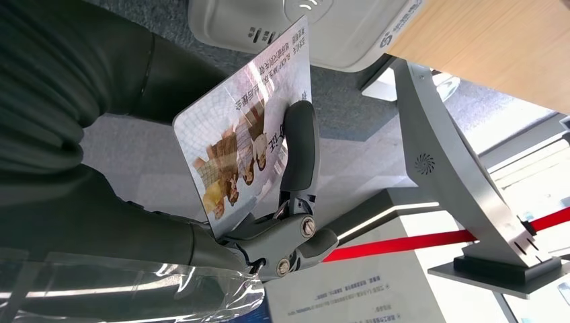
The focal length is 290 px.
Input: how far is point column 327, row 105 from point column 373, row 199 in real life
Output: Estimated: 2043 mm.
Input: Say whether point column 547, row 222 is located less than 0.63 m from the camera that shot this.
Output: No.
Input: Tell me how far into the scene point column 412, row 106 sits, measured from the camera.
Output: Close to 1297 mm.
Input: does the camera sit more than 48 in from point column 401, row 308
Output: Yes.
